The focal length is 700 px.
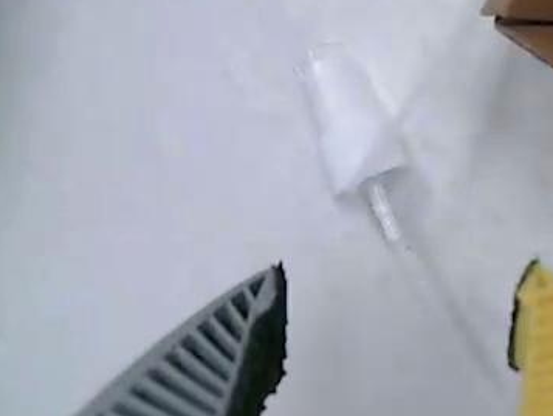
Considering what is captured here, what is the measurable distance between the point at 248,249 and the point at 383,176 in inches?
2.44

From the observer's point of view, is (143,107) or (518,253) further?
(143,107)

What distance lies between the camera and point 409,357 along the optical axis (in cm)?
20.9

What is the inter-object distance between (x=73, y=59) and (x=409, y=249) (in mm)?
165

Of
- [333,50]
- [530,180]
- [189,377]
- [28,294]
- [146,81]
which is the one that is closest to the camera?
[189,377]

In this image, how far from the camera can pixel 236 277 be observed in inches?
9.86

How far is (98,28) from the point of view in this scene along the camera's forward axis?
10.89 inches

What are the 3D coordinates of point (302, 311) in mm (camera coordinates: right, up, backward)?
(9, -34, -233)

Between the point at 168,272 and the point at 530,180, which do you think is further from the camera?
the point at 168,272

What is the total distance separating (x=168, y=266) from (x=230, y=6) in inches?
3.96

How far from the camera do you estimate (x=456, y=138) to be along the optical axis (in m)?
0.188

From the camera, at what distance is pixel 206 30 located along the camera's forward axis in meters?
0.241

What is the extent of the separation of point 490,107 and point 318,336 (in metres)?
0.095

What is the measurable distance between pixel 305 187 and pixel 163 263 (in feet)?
0.255

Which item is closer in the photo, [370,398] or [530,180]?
[530,180]

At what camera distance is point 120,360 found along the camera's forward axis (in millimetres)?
301

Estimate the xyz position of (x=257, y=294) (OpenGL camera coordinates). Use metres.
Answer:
(-0.003, -0.015, -0.122)

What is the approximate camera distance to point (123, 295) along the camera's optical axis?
293 mm

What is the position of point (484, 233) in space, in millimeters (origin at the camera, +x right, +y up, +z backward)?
(57, -7, -187)

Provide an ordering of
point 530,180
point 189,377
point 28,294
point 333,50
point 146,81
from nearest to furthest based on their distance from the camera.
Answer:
1. point 189,377
2. point 530,180
3. point 333,50
4. point 146,81
5. point 28,294

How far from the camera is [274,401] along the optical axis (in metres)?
0.248

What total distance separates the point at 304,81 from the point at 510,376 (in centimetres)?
10.6

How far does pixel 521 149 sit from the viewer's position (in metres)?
0.177
